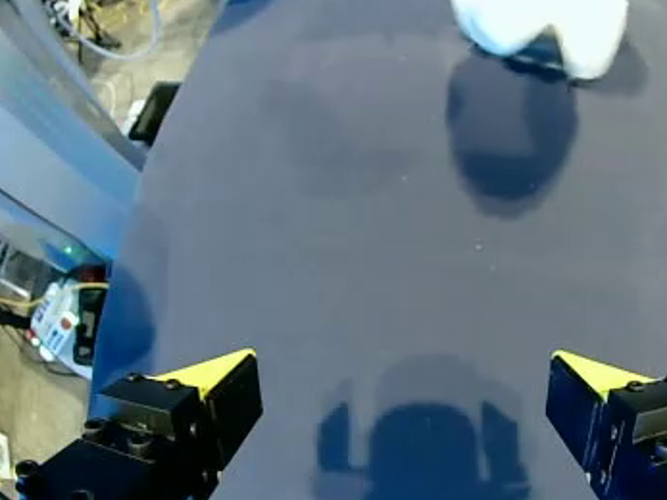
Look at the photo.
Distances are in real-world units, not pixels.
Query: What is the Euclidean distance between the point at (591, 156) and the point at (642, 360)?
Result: About 16.4 cm
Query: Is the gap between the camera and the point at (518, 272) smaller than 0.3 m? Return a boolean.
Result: True
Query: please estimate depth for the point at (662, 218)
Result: About 23.3 cm
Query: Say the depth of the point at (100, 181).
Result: About 62.3 cm
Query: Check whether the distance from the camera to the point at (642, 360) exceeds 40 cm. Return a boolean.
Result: False
